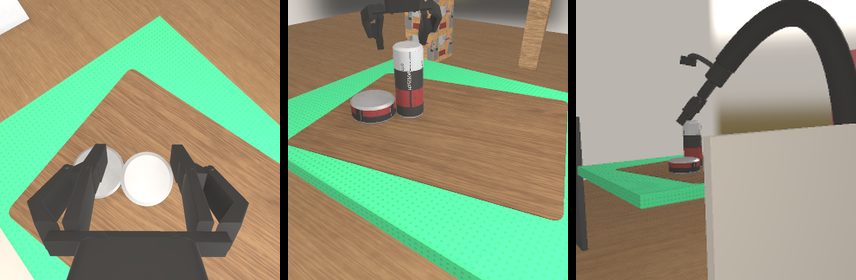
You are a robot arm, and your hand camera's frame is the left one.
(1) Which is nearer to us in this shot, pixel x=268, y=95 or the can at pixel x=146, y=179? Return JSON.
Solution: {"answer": "can at pixel x=146, y=179"}
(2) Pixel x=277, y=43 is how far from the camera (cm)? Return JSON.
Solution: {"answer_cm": 139.4}
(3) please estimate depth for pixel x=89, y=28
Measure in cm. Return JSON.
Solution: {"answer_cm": 133.0}
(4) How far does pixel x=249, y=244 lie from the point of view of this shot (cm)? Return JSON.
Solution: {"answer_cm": 26.1}
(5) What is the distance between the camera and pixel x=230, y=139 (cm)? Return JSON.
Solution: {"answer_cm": 30.3}
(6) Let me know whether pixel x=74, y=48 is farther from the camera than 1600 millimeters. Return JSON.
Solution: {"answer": false}
